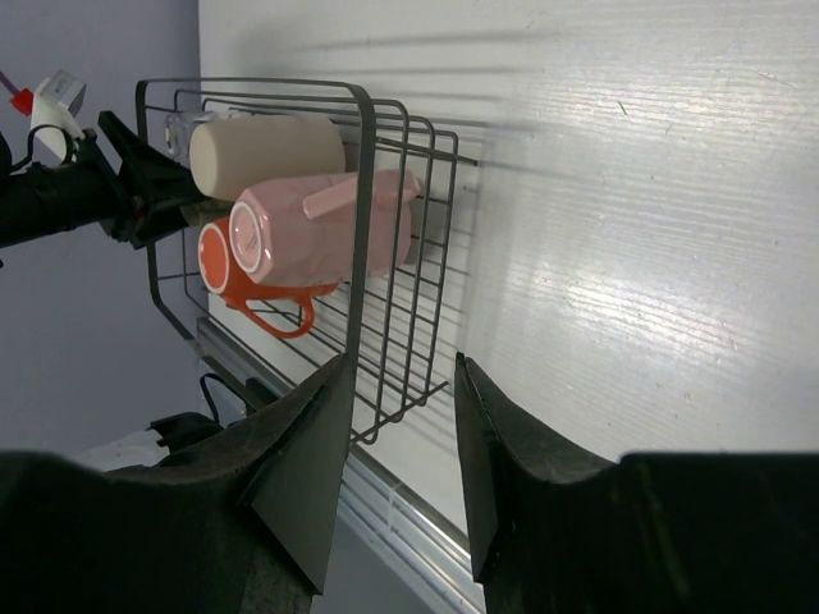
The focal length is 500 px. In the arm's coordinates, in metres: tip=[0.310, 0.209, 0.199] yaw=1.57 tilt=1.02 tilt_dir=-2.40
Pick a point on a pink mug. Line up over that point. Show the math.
Pink mug: at (291, 224)
Going straight down, the gripper lands at: (669, 294)
Error right in the picture ≈ -0.185 m
Error up in the picture ≈ 0.035 m
Picture right, in the arm's axes = (cos(yaw), sin(yaw)) = (cos(1.57), sin(1.57)) = (0.001, 1.000)
Picture up, in the arm's axes = (-sin(yaw), cos(yaw)) = (-1.000, 0.001)
Move = error right * picture right + error up * picture up = -0.185 * (0.001, 1.000) + 0.035 * (-1.000, 0.001) = (-0.035, -0.185) m
Goal = tip + move = (0.310, 0.209) + (-0.035, -0.185) = (0.275, 0.024) m
Length of the move = sqrt((-0.035)^2 + (-0.185)^2) = 0.188 m
Lined up before moving (within 0.02 m)? 0.188 >= 0.02, so no
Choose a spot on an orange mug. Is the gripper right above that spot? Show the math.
Orange mug: at (225, 280)
Going straight down, the gripper lands at: (669, 294)
Error right in the picture ≈ -0.281 m
Error up in the picture ≈ -0.010 m, ignoring height (the point only appears above the landing spot because of the viewpoint)
Picture right, in the arm's axes = (cos(yaw), sin(yaw)) = (cos(1.57), sin(1.57)) = (0.001, 1.000)
Picture up, in the arm's axes = (-sin(yaw), cos(yaw)) = (-1.000, 0.001)
Move = error right * picture right + error up * picture up = -0.281 * (0.001, 1.000) + (-0.010) * (-1.000, 0.001) = (0.010, -0.281) m
Goal = tip + move = (0.310, 0.209) + (0.010, -0.281) = (0.320, -0.072) m
Length of the move = sqrt(0.010^2 + (-0.281)^2) = 0.281 m
Lined up (within 0.02 m)? 0.281 >= 0.02, so no
